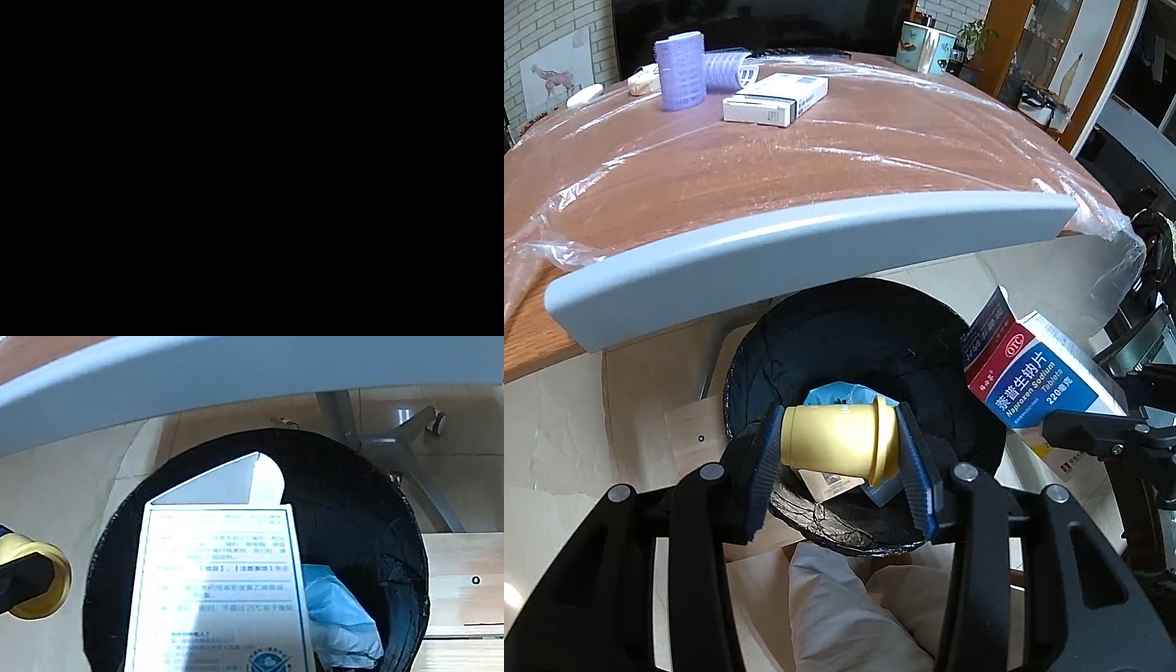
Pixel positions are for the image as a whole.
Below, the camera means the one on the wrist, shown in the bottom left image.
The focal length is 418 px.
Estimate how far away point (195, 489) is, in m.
0.131
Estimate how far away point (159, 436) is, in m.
1.275
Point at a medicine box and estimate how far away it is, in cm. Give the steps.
Position in the image: (222, 626)
Edges: (128, 625), (308, 617)
Apparent size = √((308 − 128)² + (625 − 617)²) = 180 px
Real size ≈ 4.5 cm
Depth = focal length × real size ÷ apparent size = 418 × 4.5 ÷ 180 = 10.4 cm
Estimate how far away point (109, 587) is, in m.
0.312
